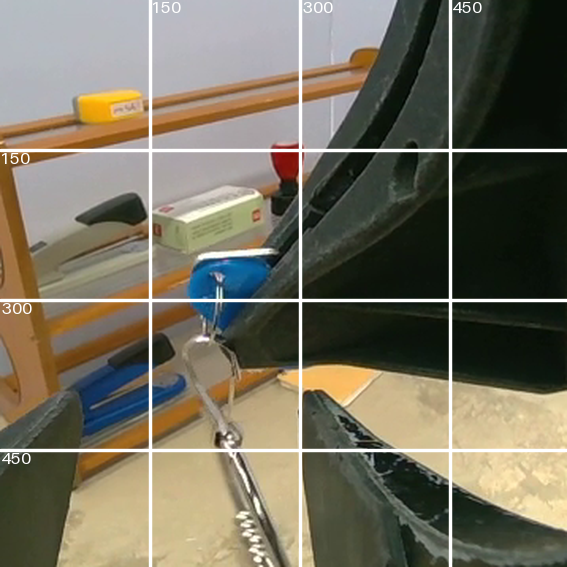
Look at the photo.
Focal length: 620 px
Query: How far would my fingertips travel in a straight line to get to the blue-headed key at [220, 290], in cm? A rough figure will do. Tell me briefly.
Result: Looks like 3 cm.
